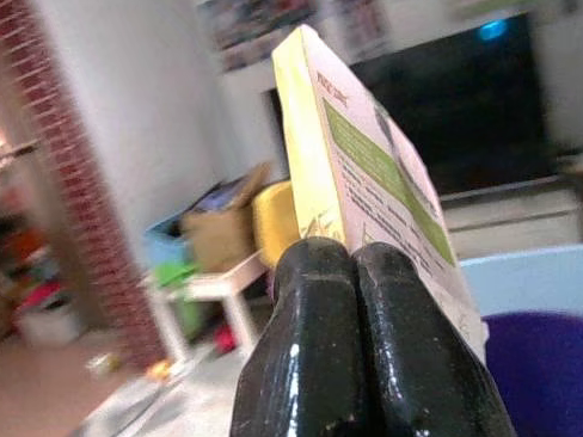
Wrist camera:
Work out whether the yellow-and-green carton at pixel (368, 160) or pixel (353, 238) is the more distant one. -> The yellow-and-green carton at pixel (368, 160).
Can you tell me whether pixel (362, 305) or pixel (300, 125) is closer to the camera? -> Pixel (362, 305).
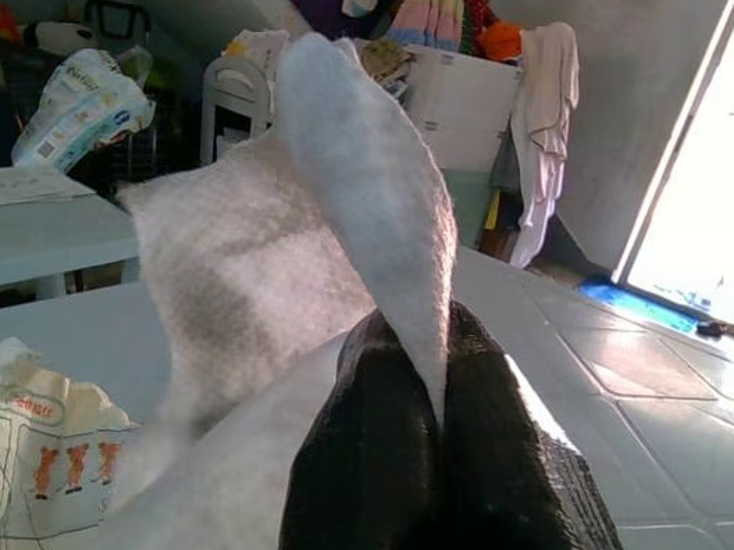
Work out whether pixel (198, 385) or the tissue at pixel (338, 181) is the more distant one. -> Pixel (198, 385).
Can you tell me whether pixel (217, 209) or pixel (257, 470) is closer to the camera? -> Pixel (257, 470).
